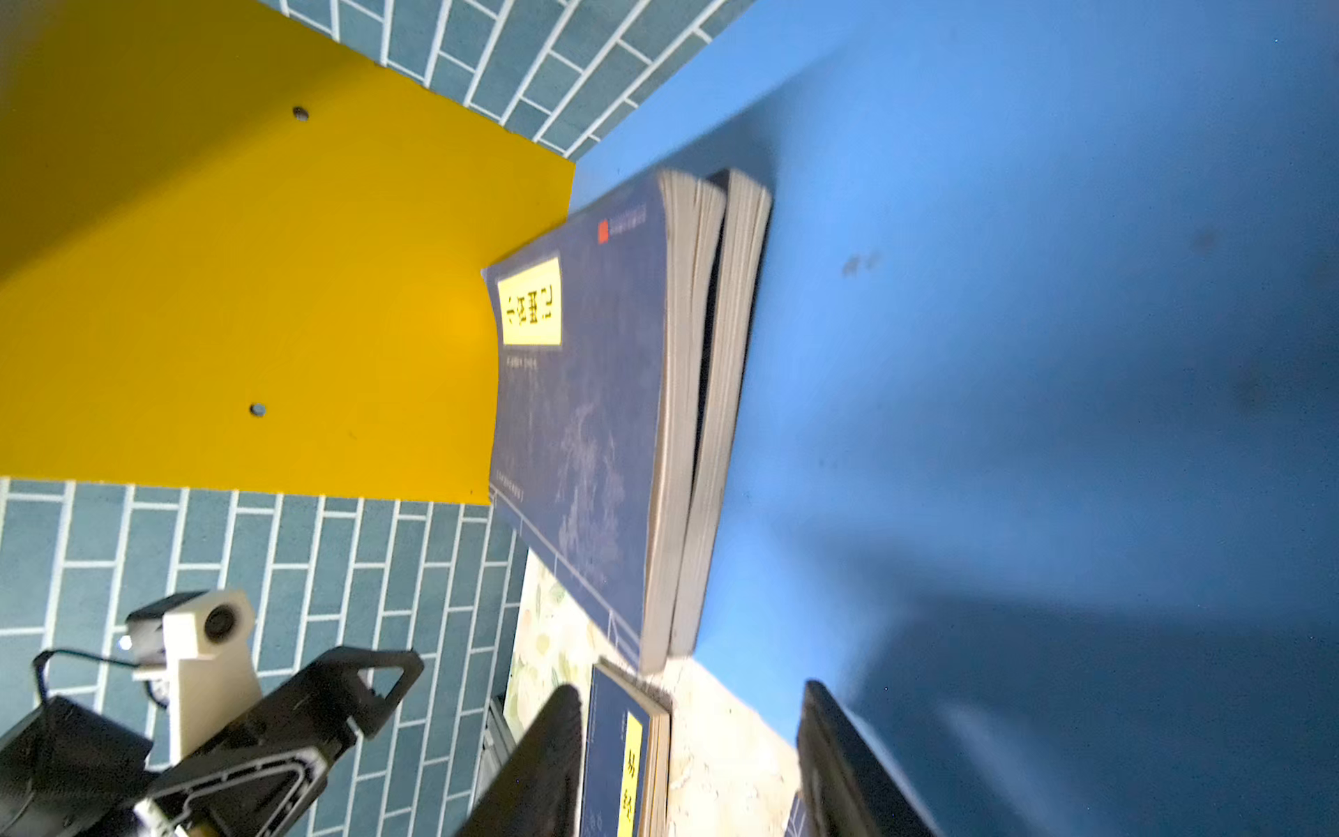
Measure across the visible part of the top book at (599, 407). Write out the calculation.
True size ≈ 13.6 cm
Endpoints: (569, 592), (637, 178)
Apparent size = √((637 − 569)² + (592 − 178)²) = 420 px
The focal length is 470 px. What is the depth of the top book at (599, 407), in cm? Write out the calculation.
Depth = focal length × true size / apparent size = 470 × 13.6 / 420 = 15.2 cm
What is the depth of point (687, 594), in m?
0.141
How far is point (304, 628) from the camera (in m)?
0.592
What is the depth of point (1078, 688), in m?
0.072
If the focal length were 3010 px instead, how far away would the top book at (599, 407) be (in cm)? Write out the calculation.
Depth = focal length × true size / apparent size = 3010 × 13.6 / 420 = 97.5 cm
